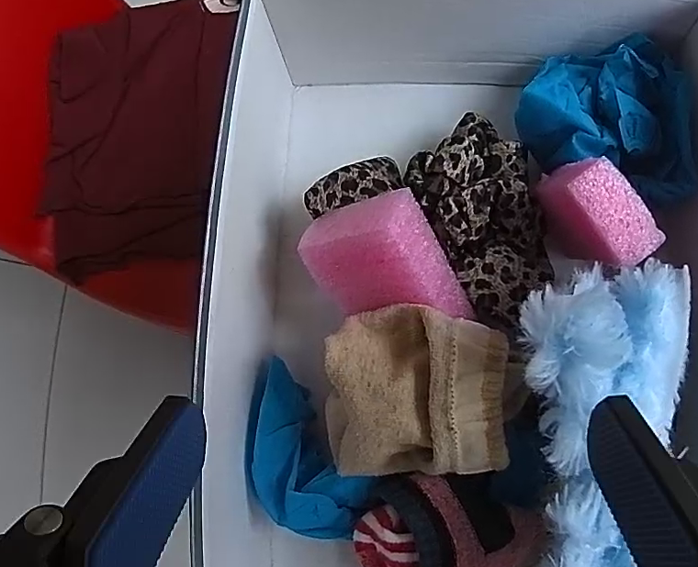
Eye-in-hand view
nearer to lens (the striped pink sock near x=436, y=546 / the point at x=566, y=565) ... point at x=566, y=565
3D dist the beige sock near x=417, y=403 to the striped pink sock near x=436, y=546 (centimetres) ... 5.7
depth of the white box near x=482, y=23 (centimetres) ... 23.4
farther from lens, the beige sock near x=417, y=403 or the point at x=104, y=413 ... point at x=104, y=413
